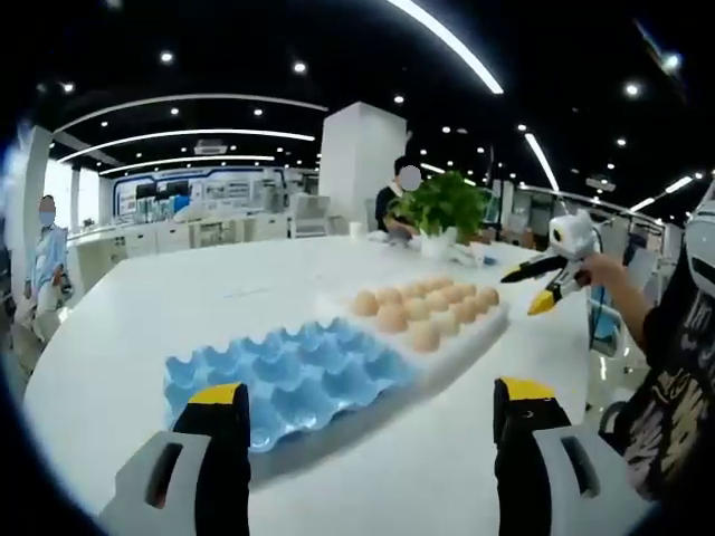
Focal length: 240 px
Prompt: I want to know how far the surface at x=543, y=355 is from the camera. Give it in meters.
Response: 0.277 meters.

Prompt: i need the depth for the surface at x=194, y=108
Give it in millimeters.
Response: 2623 millimeters.

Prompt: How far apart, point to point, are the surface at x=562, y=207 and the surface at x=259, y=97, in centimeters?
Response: 702.0 centimeters.

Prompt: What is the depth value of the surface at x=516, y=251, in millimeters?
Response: 1286 millimeters.

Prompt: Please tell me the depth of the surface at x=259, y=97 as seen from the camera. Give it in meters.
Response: 2.783 meters.

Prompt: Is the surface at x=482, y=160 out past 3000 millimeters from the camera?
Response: Yep.

